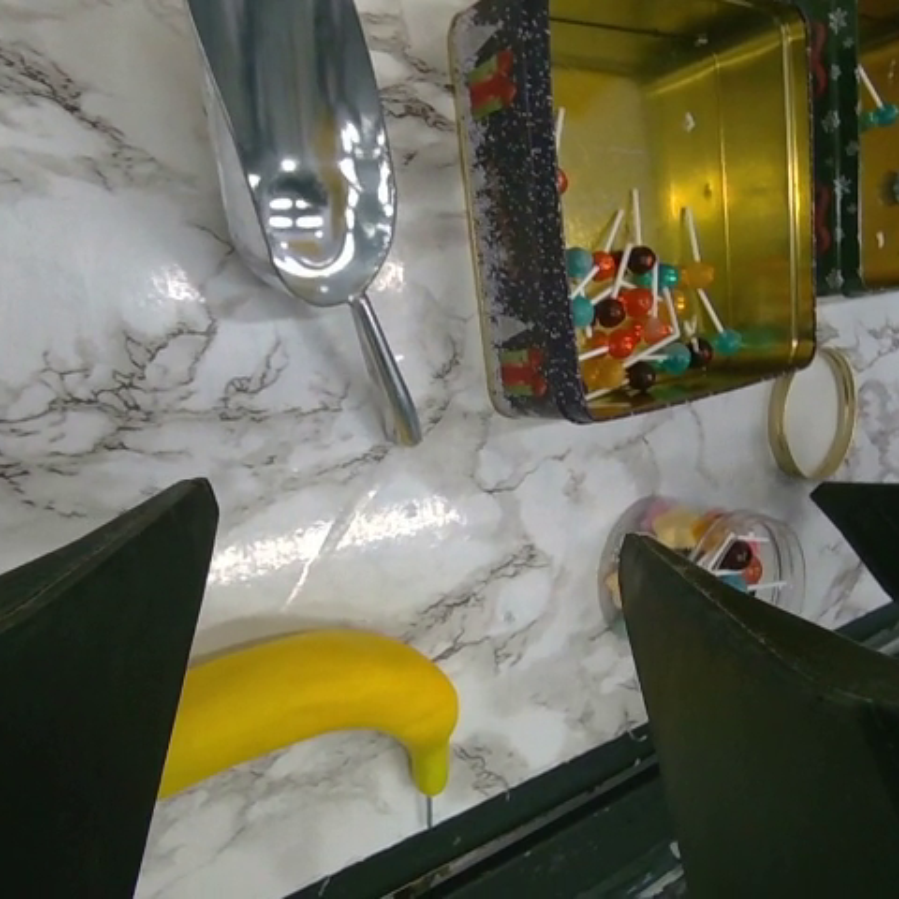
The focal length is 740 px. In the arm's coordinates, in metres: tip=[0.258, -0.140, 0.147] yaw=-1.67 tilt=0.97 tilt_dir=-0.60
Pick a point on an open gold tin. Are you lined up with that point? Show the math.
Open gold tin: pixel (495, 206)
Going straight down, the gripper lands at: (210, 492)
Error right in the picture ~ 0.109 m
Error up in the picture ~ 0.109 m
Picture right, in the arm's axes = (cos(yaw), sin(yaw)) = (cos(-1.67), sin(-1.67)) = (-0.099, -0.995)
Picture up, in the arm's axes = (-sin(yaw), cos(yaw)) = (0.995, -0.099)
Move = error right * picture right + error up * picture up = 0.109 * (-0.099, -0.995) + 0.109 * (0.995, -0.099) = (0.098, -0.119) m
Target = tip + move = (0.258, -0.140) + (0.098, -0.119) = (0.356, -0.259) m
Distance to move = sqrt(0.098**2 + (-0.119)**2) = 0.154 m
Lined up (within 0.02 m)? 0.154 >= 0.02, so no
